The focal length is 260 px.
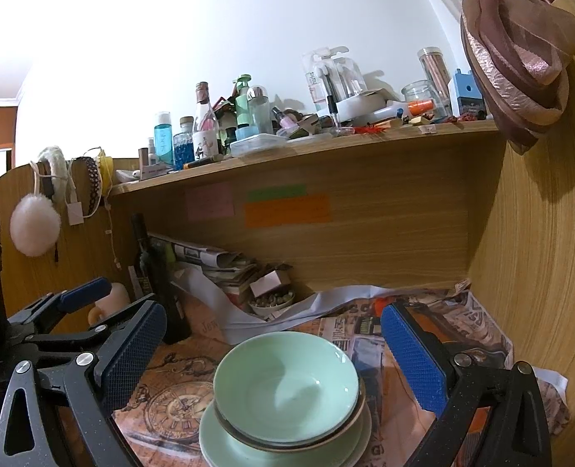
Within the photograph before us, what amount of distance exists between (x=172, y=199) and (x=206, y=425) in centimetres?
58.8

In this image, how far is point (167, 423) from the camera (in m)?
0.243

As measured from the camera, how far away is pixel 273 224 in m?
0.590

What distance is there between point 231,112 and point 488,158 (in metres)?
0.510

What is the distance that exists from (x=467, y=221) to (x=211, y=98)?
672 mm

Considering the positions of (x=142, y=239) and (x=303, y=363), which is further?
(x=142, y=239)

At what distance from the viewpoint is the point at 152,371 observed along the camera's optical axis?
0.357 meters

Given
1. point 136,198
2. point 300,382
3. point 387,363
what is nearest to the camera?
point 300,382

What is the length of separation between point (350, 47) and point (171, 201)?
0.609m

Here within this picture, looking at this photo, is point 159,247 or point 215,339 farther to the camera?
point 159,247

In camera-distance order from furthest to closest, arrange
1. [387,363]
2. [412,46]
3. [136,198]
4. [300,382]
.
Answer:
[136,198] → [412,46] → [387,363] → [300,382]

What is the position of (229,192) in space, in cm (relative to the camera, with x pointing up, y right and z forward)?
(9.9, -13.9, 60.6)

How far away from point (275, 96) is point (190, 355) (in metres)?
0.576

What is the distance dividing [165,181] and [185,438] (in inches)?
15.65

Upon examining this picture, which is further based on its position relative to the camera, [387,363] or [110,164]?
[110,164]

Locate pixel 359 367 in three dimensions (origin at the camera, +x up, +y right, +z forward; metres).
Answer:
(-0.205, 0.113, 0.346)

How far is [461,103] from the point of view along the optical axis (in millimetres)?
284

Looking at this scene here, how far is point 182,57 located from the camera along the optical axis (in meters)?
0.576

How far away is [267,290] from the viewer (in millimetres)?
543

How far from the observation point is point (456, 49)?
0.352 meters

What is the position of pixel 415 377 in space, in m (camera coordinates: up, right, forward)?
(-0.054, 0.049, 0.078)

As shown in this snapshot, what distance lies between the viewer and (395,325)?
0.100m

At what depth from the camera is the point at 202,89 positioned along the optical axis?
394 mm
